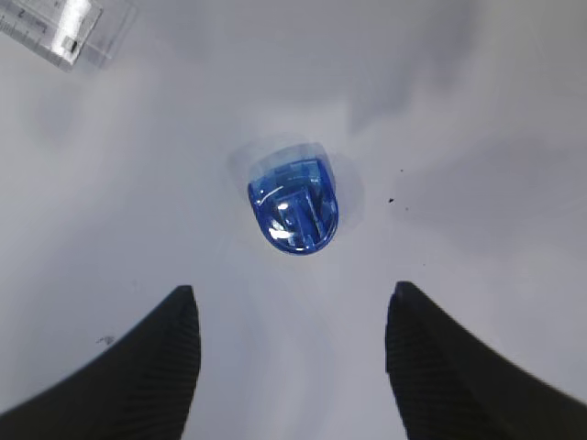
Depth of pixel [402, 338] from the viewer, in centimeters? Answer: 10.6
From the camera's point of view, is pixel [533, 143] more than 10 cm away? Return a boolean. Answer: true
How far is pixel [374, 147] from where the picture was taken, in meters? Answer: 0.207
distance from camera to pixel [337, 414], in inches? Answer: 9.9
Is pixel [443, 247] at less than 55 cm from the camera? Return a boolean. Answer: true
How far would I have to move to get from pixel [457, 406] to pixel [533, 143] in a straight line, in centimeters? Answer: 16.9
